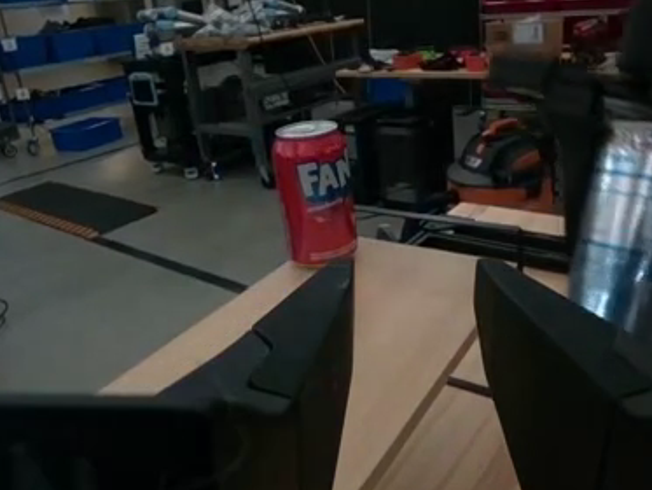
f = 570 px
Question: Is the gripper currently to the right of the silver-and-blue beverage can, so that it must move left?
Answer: No.

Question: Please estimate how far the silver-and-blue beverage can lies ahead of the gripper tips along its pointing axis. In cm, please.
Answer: 12.9 centimeters.

